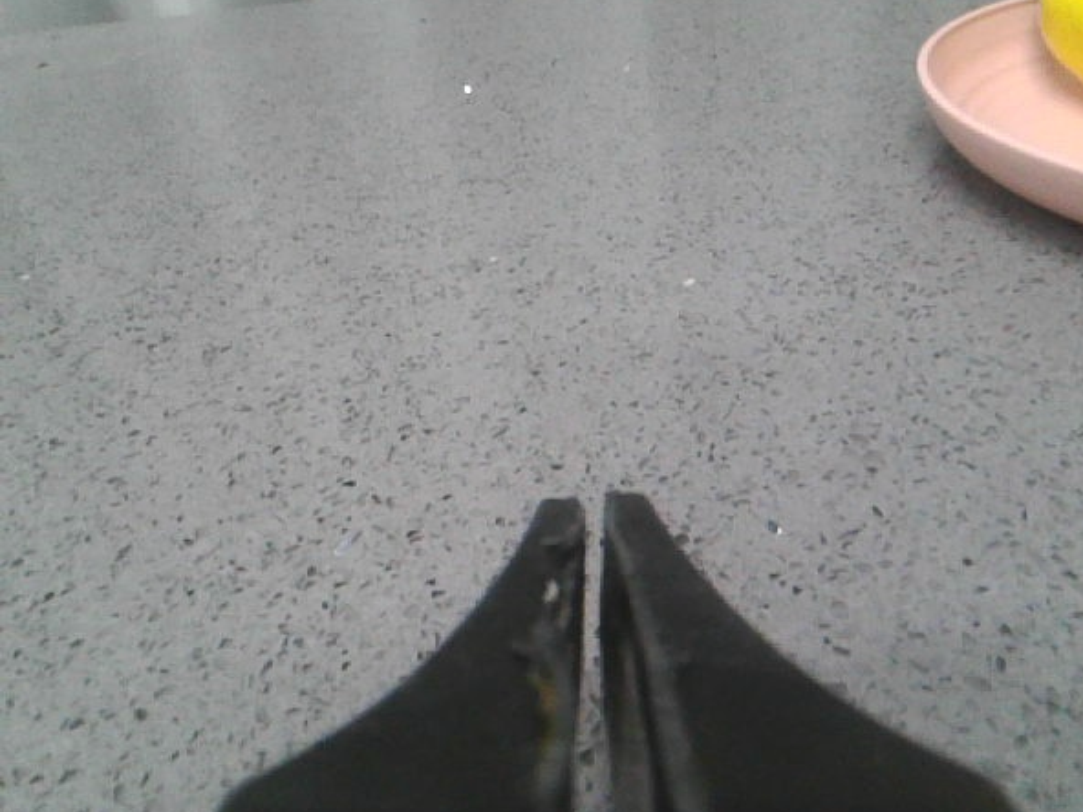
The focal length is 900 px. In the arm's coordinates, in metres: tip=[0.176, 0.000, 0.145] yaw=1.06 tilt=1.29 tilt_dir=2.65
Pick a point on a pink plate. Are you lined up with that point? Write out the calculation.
Pink plate: at (1010, 108)
Where the gripper would land if it went straight down: (595, 765)
Gap right in the picture ≈ 0.145 m
Gap up in the picture ≈ 0.222 m
Picture right, in the arm's axes = (cos(yaw), sin(yaw)) = (cos(1.06), sin(1.06)) = (0.489, 0.872)
Picture up, in the arm's axes = (-sin(yaw), cos(yaw)) = (-0.872, 0.489)
Move = gap right × picture right + gap up × picture up = 0.145 × (0.489, 0.872) + 0.222 × (-0.872, 0.489) = (-0.123, 0.235) m
New position = tip + move = (0.176, 0.000) + (-0.123, 0.235) = (0.053, 0.235) m
Length of the move = √((-0.123)² + 0.235²) = 0.265 m
Lined up (within 0.02 m)? 0.265 ≥ 0.02, so no
